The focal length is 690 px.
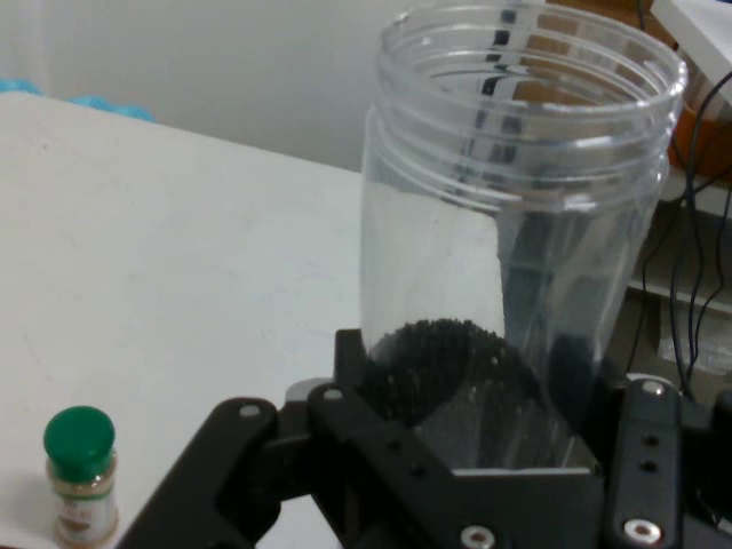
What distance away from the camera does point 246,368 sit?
1.910 feet

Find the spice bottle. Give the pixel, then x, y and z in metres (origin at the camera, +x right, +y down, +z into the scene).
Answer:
(80,475), at (-0.159, 0.113, 0.389)

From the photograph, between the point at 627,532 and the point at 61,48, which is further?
the point at 61,48

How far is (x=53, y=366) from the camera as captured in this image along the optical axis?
0.541 m

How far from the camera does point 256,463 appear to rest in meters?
0.129

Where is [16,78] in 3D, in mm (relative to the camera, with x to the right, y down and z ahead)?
(-509, -284, 1017)

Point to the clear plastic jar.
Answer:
[515,252]

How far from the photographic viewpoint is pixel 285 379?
22.97 inches

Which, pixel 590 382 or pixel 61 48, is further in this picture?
pixel 61 48

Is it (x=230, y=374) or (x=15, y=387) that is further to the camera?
(x=230, y=374)

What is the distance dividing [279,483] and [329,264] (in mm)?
576

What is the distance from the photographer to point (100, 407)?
0.523 metres

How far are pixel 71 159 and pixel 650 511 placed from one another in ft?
2.453

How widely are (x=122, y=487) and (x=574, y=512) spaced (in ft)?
1.442

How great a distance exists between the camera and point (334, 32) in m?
1.022

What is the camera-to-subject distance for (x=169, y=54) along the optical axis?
3.508ft

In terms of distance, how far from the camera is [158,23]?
104.2 cm

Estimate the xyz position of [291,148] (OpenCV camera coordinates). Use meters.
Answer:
(-0.125, -0.207, 1.143)

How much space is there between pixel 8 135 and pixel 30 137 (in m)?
0.021
